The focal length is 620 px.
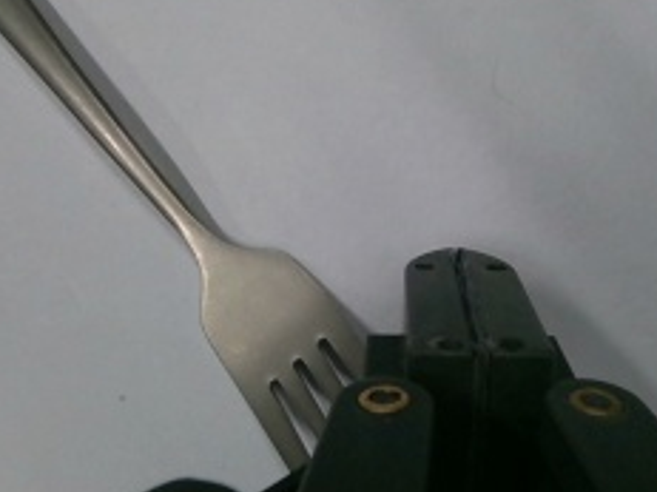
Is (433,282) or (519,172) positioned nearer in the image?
(433,282)

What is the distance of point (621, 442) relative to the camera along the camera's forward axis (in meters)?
0.060

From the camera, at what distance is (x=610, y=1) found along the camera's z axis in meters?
0.117

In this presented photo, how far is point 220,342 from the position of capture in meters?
0.121

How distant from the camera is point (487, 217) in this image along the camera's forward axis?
0.378ft

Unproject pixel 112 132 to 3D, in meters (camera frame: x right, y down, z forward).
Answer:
(-0.044, -0.023, 0.131)

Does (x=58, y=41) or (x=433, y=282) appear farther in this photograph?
(x=58, y=41)

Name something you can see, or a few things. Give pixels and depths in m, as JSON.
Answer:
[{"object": "fork", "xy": [220, 271], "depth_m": 0.123}]

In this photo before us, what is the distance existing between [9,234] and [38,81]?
33 mm

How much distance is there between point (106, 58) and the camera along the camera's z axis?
136 millimetres

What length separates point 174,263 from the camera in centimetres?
12.5

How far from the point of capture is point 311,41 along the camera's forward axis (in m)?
0.128

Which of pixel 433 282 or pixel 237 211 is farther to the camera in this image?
pixel 237 211

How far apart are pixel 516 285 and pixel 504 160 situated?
0.126ft

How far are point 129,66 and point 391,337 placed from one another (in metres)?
0.085

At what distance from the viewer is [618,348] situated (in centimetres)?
10.7

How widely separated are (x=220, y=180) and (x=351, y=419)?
72mm

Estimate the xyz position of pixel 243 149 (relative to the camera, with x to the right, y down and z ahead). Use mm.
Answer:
(-17, -19, 127)
